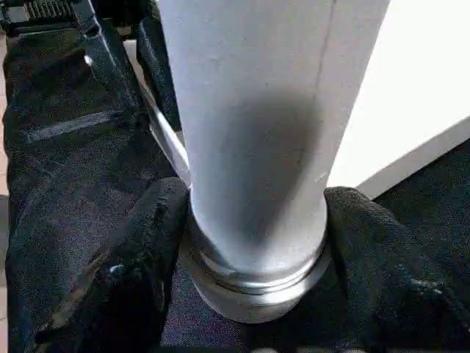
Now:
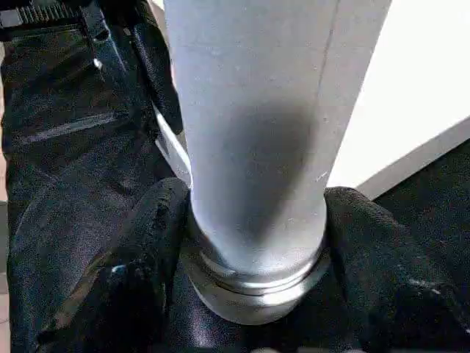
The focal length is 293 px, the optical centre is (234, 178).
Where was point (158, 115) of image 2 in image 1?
[159, 113]
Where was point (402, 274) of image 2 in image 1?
on the gripper
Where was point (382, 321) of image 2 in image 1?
on the gripper
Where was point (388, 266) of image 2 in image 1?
on the gripper
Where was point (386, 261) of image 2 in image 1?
on the gripper
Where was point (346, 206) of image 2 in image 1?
on the gripper
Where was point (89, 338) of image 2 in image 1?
on the gripper
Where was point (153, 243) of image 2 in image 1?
on the gripper
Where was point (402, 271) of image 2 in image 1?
on the gripper
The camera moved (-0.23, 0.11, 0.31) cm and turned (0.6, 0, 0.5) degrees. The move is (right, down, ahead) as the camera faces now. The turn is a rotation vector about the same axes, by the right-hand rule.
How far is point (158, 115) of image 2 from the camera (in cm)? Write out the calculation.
Match in image 1: (159, 113)
Lens distortion: small
Without the rotation = (159, 113) rotated by (-0.6, 0, -0.5) degrees = (159, 117)
Parallax in y = 117 - 115 = 2 px, too small to triangulate
Depth ~ 15.6 cm
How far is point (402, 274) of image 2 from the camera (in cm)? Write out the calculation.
Match in image 1: it moves with the camera, so can't triangulate
Depth ~ 6.1 cm
